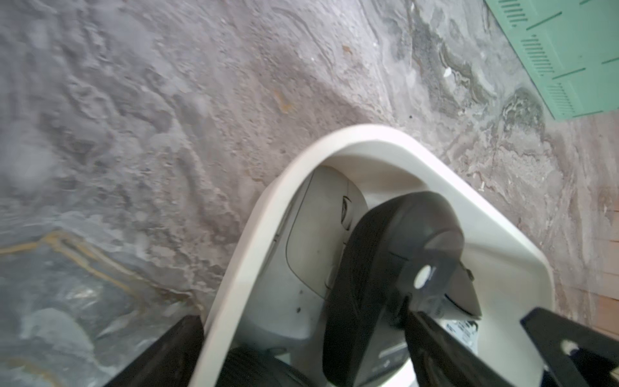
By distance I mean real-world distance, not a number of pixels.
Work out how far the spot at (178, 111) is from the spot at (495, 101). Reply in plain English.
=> Straight-line distance, the spot at (178, 111) to the spot at (495, 101): 30.0 centimetres.
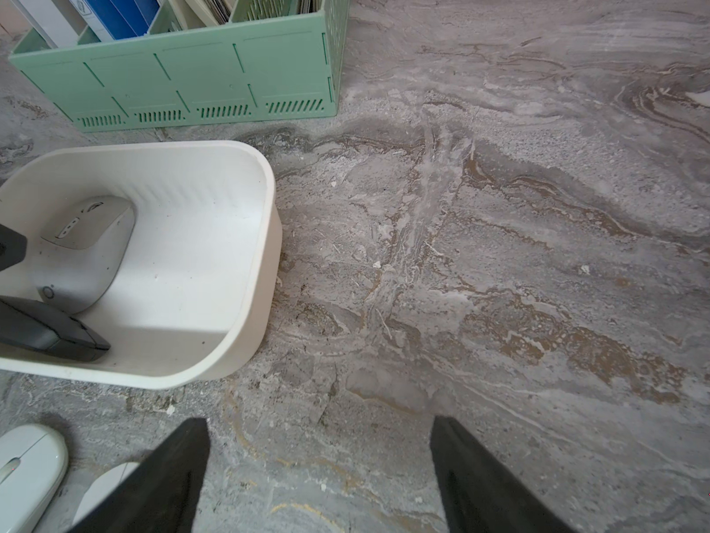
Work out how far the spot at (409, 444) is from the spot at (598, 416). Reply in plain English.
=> Straight-line distance, the spot at (409, 444) to the spot at (598, 416): 11.1 centimetres.
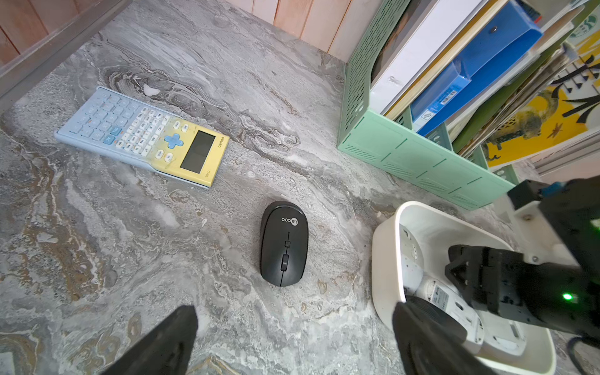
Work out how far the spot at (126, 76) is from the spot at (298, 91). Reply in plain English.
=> Straight-line distance, the spot at (126, 76) to the spot at (298, 91): 26.7 centimetres.
